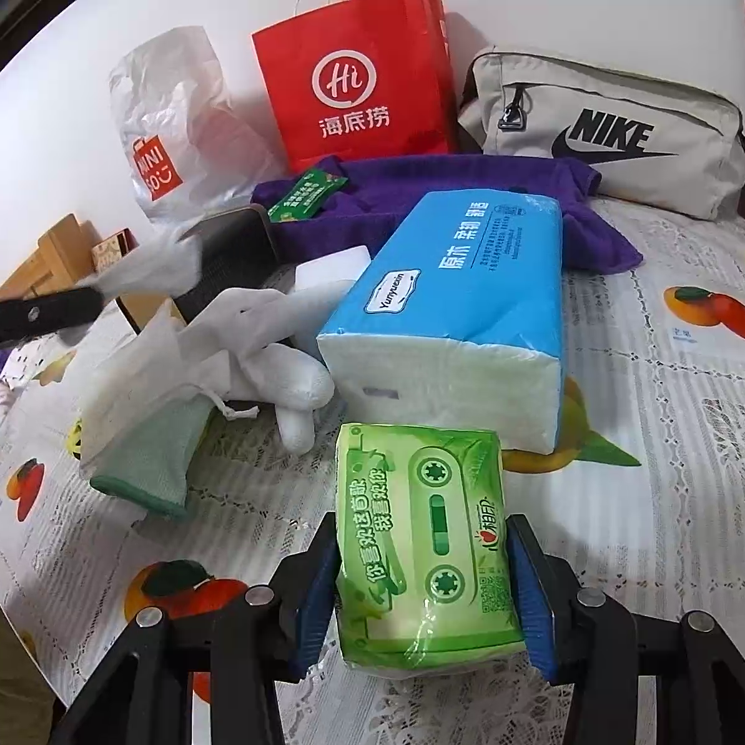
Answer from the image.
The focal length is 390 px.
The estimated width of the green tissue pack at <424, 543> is 4.4 centimetres.
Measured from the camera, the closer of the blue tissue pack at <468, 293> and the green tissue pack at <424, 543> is the green tissue pack.
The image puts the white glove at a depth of 16.3 centimetres.
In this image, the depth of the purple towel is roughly 37.8 centimetres.
